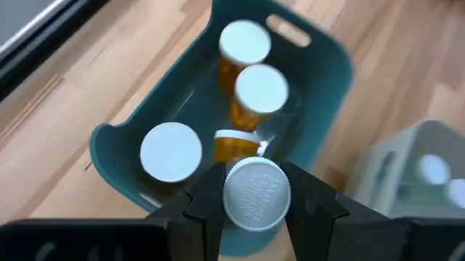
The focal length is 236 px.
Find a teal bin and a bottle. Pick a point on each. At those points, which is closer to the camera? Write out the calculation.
Teal bin: at (331, 108), depth ≈ 20.4 cm
Bottle: at (256, 195), depth ≈ 8.5 cm
Comparison: 8.5 < 20.4
Closer: bottle
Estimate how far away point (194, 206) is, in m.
0.06
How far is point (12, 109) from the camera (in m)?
0.23
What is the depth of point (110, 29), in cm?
26.6
